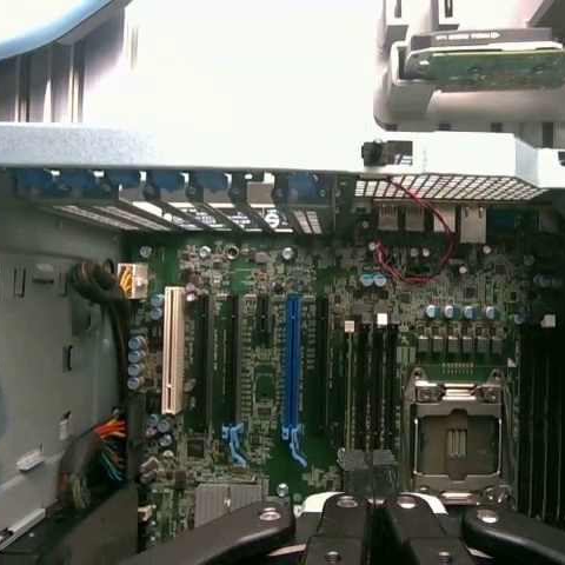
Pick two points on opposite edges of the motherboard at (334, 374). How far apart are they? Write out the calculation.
Real size ≈ 28.0 cm
Edges: (131, 390), (525, 359)
Size in pixels = sqrt((525 - 131)^2 + (390 - 359)^2) = 395 px
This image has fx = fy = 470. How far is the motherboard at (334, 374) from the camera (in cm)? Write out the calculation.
Depth = focal length * real size / size in pixels = 470 * 28.0 / 395 = 33.3 cm
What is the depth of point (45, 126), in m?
0.178
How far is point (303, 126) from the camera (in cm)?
18.0
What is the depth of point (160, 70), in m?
0.349
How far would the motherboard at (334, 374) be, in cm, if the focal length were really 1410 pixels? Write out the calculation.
Depth = focal length * real size / size in pixels = 1410 * 28.0 / 395 = 99.9 cm
